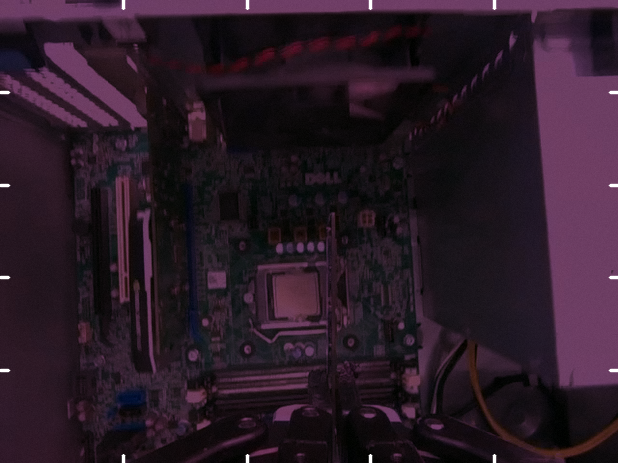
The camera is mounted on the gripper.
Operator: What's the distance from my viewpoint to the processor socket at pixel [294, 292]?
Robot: roughly 10.8 inches
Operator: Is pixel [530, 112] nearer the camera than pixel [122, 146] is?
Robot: yes
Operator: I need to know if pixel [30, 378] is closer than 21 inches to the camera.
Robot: yes
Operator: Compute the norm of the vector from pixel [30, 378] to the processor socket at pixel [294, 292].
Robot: roughly 6.7 inches
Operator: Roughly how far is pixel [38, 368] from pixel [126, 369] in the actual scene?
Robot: roughly 2.2 inches
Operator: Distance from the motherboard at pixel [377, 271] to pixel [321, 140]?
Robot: roughly 4.3 inches
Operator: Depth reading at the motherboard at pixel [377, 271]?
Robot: roughly 11.2 inches
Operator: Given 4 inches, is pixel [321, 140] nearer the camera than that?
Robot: no
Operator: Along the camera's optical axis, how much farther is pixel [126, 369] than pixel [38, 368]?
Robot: roughly 1.6 inches
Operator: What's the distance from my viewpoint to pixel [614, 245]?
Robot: roughly 5.7 inches
